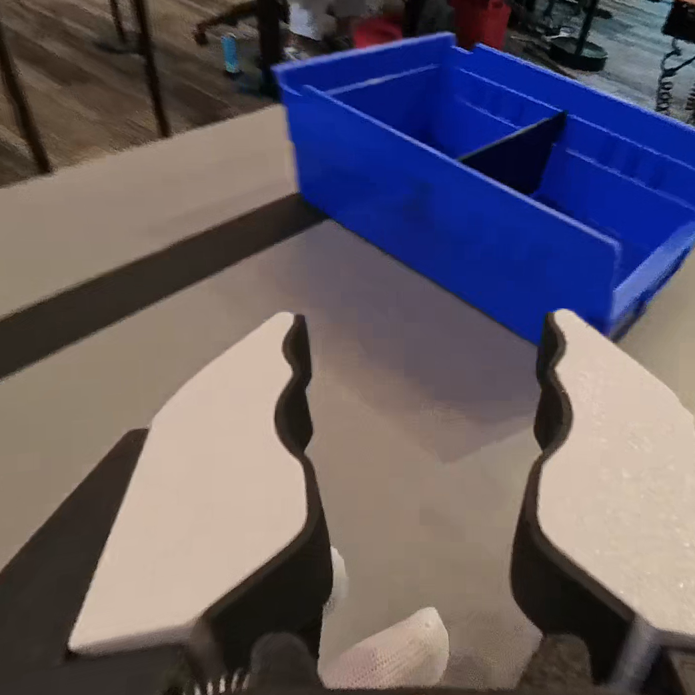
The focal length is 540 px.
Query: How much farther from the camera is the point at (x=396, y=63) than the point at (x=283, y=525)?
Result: Around 15.9 inches, I think.
